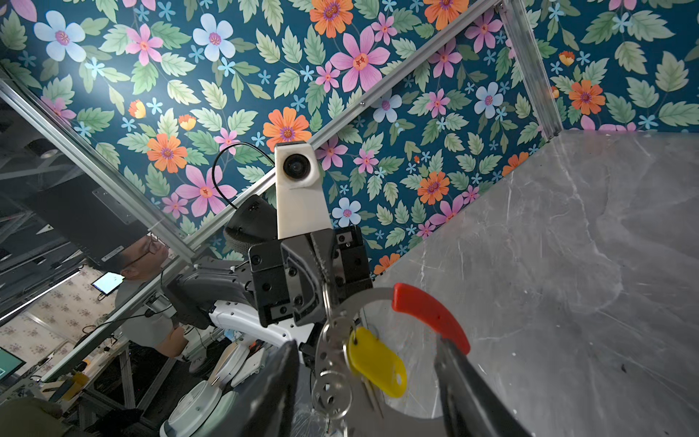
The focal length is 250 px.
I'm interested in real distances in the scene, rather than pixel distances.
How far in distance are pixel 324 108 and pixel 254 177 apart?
0.820 feet

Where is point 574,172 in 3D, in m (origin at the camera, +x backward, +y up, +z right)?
(-0.547, 0.081, 0.462)

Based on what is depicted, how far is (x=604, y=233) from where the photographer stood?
40.8 cm

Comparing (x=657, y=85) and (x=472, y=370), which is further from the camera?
(x=657, y=85)

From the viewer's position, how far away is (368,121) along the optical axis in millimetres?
663

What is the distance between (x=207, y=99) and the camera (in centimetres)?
58.3

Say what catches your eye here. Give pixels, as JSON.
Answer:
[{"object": "keys", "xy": [374, 363]}, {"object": "keyring", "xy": [368, 295]}]

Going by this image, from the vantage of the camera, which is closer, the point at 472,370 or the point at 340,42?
the point at 472,370

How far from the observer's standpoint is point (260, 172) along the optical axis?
64.8cm

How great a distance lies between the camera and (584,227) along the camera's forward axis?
43.8cm

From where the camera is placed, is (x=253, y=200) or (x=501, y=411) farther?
(x=253, y=200)

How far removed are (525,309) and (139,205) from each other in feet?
2.783

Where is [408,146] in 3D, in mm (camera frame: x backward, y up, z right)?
(-699, 171, 119)

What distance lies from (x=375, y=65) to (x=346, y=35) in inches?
3.73

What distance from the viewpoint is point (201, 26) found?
54.4cm

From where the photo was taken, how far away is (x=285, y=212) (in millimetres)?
206

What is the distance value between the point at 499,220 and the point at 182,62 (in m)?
0.803

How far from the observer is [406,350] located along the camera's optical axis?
1.557 ft
